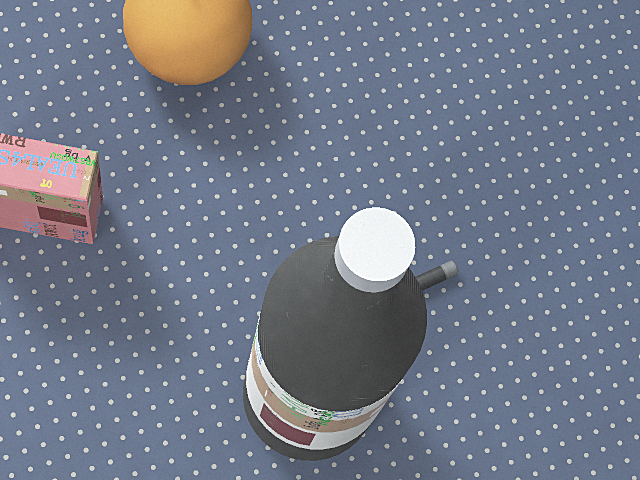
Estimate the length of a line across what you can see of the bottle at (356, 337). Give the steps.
Physical size ≈ 7.4 cm
Opposite edges: (260, 314), (418, 353)
Size in pixels = √((418 - 260)² + (353 - 314)²) = 163 px
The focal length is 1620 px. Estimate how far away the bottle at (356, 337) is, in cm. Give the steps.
Depth = focal length · physical size / size in pixels = 1620 · 7.4 / 163 = 73.5 cm
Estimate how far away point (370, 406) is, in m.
0.771
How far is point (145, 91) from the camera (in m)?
0.962
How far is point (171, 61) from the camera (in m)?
0.915
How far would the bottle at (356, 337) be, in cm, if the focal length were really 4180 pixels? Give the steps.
Depth = focal length · physical size / size in pixels = 4180 · 7.4 / 163 = 189.8 cm
